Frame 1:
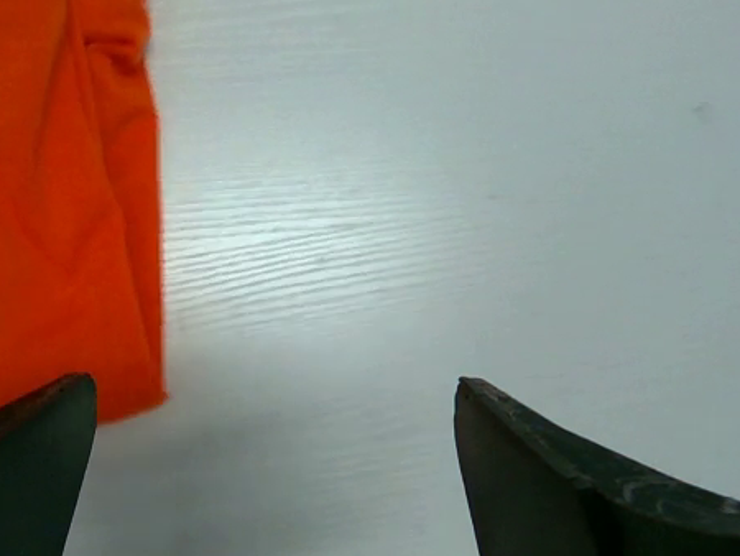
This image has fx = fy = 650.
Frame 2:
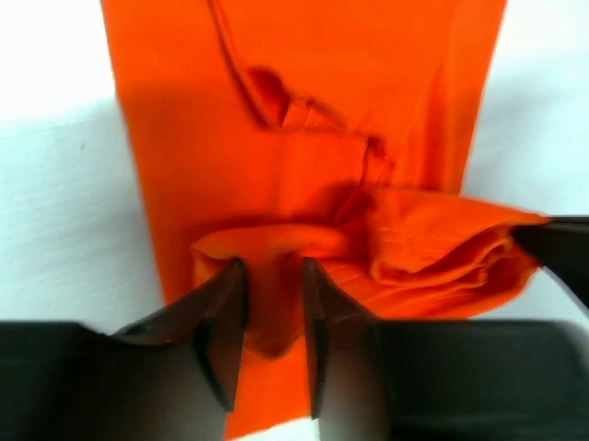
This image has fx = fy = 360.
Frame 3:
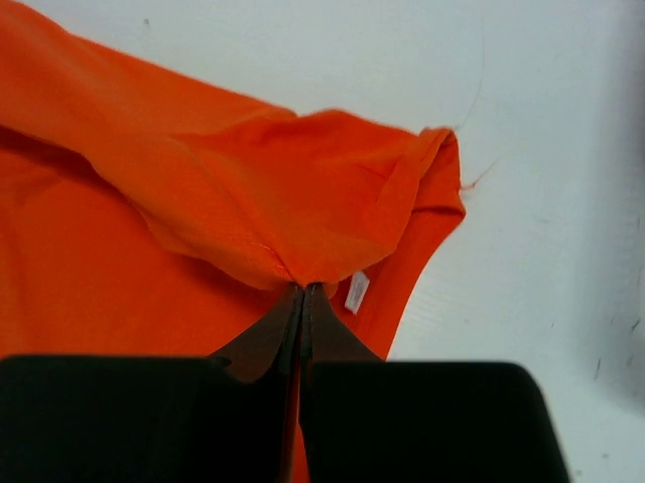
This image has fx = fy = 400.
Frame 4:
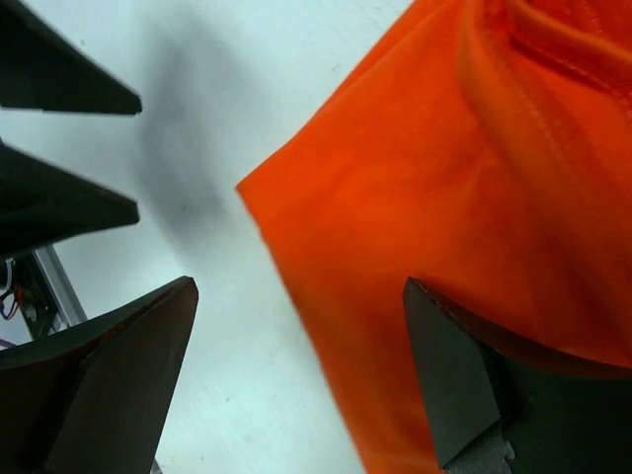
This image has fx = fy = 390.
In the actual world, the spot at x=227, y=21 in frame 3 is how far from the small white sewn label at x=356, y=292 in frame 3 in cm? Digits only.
24.6
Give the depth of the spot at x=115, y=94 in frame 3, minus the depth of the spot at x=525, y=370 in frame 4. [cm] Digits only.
20.1
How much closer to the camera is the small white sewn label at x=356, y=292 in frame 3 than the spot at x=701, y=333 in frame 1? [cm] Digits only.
8.3
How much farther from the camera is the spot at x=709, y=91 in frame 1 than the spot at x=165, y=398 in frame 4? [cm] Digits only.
24.2
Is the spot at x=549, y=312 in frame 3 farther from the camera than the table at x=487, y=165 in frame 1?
No
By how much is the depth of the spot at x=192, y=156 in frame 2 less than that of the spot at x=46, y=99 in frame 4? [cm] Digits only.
5.6
